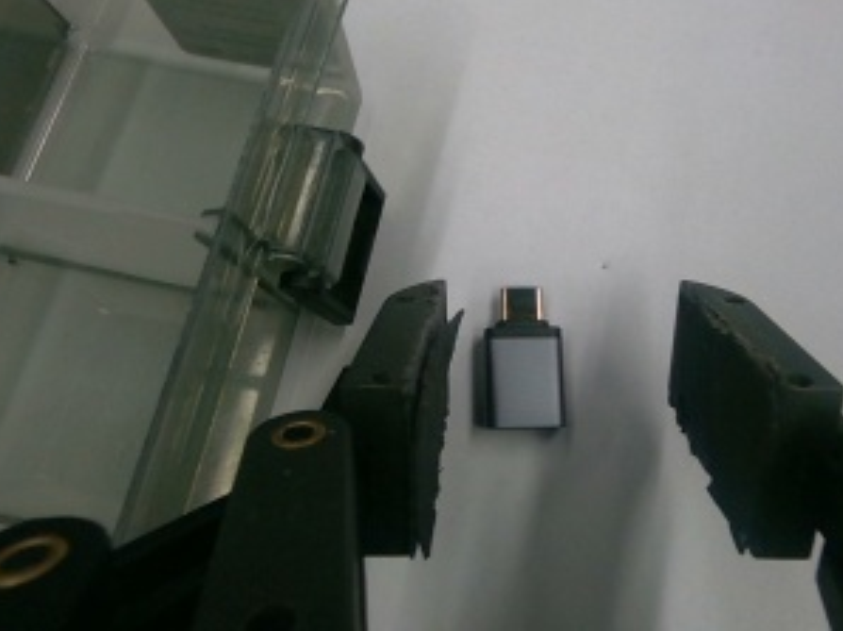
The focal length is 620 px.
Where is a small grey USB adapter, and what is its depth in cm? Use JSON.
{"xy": [524, 340], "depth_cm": 11.4}
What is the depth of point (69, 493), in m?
0.109
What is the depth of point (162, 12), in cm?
11.6
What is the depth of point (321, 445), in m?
0.063
